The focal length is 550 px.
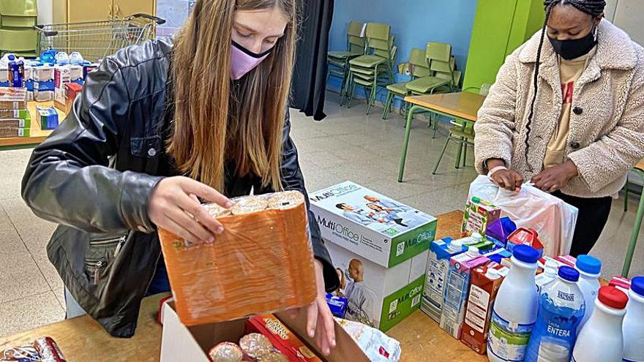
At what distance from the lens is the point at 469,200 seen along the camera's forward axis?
1.54m

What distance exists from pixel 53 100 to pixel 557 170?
270cm

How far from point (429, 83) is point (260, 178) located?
5.44m

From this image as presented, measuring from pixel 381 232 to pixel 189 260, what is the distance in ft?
1.84

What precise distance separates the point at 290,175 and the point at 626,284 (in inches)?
28.6

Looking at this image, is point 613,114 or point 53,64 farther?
point 53,64

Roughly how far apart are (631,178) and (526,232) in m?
4.02

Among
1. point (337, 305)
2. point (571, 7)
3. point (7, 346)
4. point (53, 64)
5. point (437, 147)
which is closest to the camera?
point (7, 346)

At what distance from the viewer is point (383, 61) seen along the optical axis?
23.1 ft

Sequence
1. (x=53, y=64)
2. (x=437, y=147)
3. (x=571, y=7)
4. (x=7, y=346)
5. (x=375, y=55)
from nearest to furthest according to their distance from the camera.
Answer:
(x=7, y=346) < (x=571, y=7) < (x=53, y=64) < (x=437, y=147) < (x=375, y=55)

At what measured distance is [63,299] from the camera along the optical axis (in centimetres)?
250

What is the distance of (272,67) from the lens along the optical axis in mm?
1135

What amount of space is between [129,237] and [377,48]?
660cm

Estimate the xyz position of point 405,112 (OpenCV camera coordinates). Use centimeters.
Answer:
(108, -88, 711)

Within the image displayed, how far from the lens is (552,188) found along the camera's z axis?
1.75 meters

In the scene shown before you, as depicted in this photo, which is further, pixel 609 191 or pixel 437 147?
pixel 437 147

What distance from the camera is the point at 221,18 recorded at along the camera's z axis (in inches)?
38.3

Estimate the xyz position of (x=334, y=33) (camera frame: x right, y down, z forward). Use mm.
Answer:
(178, -2175, 8148)

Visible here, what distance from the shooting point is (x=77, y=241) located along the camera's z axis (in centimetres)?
115

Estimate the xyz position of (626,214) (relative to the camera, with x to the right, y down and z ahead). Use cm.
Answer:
(241, 27, 439)

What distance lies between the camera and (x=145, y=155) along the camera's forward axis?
107 cm

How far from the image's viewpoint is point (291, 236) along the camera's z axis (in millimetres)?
753

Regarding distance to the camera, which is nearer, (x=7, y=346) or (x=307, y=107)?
(x=7, y=346)
